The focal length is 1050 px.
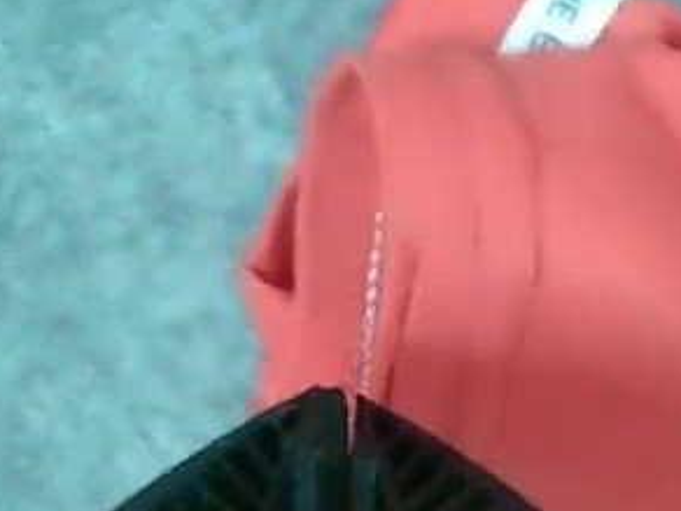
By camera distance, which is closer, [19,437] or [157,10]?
[157,10]

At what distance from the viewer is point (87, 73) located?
143 mm

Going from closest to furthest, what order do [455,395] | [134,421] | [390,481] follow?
[390,481], [455,395], [134,421]

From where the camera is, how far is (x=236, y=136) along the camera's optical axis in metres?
0.146

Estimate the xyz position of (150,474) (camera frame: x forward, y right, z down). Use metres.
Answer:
(0.164, -0.029, 0.034)

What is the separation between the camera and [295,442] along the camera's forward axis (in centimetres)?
12.1

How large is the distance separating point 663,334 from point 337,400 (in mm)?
42

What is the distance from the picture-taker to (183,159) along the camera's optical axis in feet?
0.482

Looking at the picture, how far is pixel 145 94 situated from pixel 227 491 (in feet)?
0.192

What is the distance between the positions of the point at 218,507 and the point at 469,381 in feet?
0.131

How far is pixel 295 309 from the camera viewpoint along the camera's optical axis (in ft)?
0.461

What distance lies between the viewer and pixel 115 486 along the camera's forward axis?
6.51 inches

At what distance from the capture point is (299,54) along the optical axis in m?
0.141

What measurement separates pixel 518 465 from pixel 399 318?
2.6cm

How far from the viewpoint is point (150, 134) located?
5.74 inches

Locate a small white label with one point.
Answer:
(560, 8)

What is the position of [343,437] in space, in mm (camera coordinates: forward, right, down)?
(126, 0, 22)

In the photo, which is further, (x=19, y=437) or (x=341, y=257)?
(x=19, y=437)
